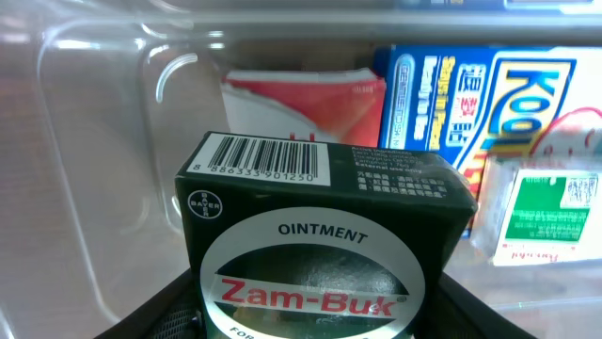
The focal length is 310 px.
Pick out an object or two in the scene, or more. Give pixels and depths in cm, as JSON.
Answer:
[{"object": "white-green packet", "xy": [540, 212], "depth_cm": 13.9}, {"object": "red box", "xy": [301, 104], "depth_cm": 12.5}, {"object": "dark green Zam-Buk ointment box", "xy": [320, 217], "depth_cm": 6.2}]

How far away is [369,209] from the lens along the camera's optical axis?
61 millimetres

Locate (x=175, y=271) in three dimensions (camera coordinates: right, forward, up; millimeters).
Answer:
(-82, 196, -65)

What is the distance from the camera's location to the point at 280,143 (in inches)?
2.98

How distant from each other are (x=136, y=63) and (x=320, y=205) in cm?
14.0

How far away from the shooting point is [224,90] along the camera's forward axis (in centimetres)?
12.2

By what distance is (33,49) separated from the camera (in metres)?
0.15

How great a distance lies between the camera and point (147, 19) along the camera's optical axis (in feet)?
0.48

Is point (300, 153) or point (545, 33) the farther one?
point (545, 33)

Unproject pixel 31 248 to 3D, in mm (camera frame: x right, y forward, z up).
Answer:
(-163, 182, -47)

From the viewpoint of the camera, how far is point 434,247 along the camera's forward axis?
65 millimetres

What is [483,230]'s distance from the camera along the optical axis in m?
0.15

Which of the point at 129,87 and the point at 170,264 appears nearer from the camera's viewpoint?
the point at 129,87

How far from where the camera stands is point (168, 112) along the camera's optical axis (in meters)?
0.16

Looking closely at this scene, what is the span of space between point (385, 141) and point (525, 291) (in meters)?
0.19

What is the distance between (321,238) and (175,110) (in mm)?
129

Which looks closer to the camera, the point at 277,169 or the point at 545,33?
the point at 277,169

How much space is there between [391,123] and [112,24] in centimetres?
14.1
